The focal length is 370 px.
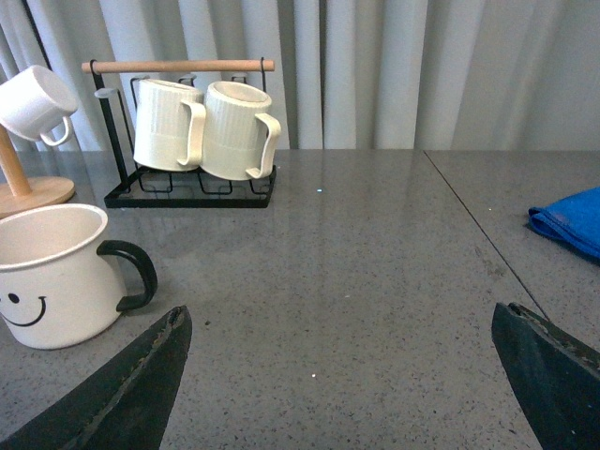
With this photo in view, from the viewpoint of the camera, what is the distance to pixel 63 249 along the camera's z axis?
0.326 m

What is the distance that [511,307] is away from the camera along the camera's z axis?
0.306 feet

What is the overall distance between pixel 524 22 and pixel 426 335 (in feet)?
2.026

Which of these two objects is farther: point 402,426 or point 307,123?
point 307,123

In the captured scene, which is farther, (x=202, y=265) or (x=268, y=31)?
(x=268, y=31)

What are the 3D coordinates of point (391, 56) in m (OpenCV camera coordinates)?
(0.159, -0.303, 0.651)

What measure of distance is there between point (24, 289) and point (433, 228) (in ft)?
1.348

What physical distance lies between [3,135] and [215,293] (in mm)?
380

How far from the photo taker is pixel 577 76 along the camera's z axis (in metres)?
0.673

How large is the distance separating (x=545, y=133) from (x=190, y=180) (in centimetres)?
68.3

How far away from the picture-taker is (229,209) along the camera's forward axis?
50.7cm

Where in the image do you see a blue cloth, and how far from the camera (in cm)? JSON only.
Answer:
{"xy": [572, 220], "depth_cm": 41.2}

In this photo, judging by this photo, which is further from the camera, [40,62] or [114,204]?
[40,62]

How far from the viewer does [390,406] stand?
9.86 inches

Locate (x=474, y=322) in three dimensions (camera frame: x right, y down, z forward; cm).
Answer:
(14.9, 8.0, 31.8)

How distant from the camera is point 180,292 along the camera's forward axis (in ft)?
1.164

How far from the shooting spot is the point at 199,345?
29.8cm

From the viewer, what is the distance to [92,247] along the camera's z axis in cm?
27.7
